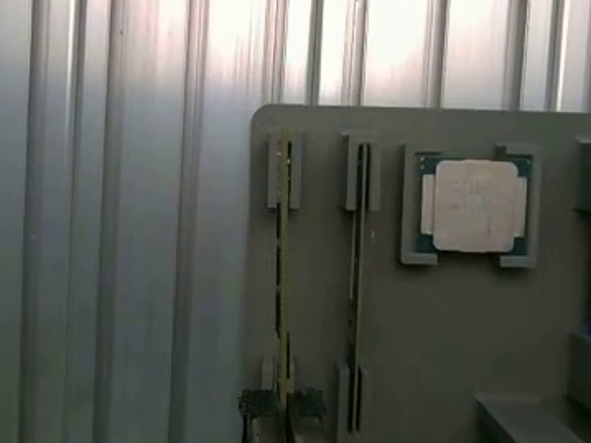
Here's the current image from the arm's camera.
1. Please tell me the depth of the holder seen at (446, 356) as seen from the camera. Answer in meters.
0.329 m.
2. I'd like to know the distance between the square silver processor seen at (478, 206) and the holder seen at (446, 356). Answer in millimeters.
77 mm.
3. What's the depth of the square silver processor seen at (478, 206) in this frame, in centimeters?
31.1 cm.
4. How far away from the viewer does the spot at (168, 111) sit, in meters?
0.322 m.
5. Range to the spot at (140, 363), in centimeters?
33.0 cm.
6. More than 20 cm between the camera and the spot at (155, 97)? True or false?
True.
